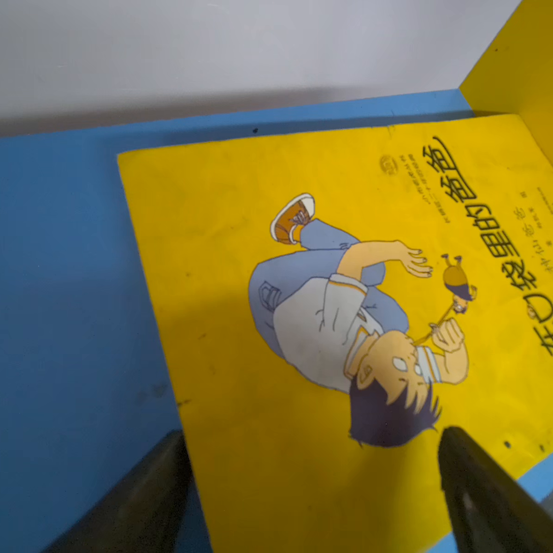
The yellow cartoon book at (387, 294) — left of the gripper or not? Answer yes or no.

no

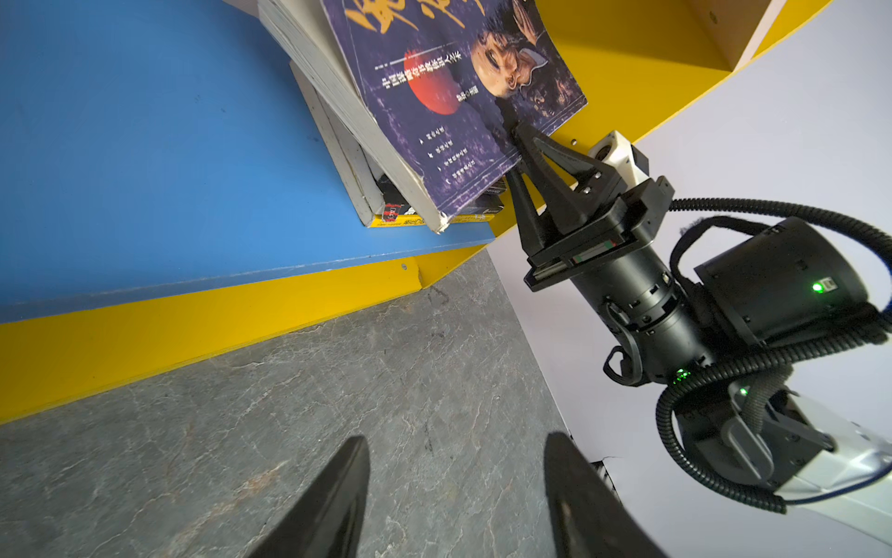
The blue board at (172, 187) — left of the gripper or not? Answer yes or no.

yes

